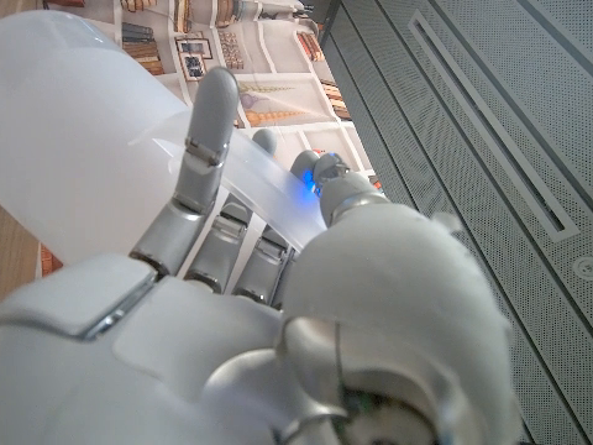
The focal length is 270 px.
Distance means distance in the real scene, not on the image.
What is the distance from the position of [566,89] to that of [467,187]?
1.426ft

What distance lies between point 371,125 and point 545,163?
1.000 metres

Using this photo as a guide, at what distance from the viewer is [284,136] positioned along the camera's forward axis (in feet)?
2.697

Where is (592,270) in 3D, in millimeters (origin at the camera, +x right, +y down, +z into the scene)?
(977, 149, 1022)

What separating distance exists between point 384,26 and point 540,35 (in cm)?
88.1

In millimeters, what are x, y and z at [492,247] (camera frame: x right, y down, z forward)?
(844, 104, 1295)

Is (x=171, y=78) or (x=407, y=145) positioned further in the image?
(x=407, y=145)

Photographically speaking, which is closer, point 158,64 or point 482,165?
point 158,64

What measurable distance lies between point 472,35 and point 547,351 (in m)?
1.242

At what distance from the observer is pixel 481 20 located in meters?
1.289

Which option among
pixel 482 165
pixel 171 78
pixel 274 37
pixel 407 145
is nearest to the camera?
pixel 171 78

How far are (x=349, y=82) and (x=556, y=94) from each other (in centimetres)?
128.6

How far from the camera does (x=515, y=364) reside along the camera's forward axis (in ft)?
4.040

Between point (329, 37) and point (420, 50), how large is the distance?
101.6 cm

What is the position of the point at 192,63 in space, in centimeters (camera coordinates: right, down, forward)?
(-32.4, -45.0, 82.6)

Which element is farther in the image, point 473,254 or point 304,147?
point 473,254

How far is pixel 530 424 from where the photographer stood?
3.924ft

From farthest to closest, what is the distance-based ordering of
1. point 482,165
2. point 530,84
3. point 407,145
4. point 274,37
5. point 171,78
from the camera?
point 407,145 → point 482,165 → point 530,84 → point 274,37 → point 171,78

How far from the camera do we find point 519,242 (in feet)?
3.948

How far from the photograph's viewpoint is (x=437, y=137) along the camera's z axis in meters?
1.497

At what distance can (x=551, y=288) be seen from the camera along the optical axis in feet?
3.668

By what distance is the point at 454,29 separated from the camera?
4.566ft

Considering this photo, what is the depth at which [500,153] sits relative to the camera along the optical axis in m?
1.243
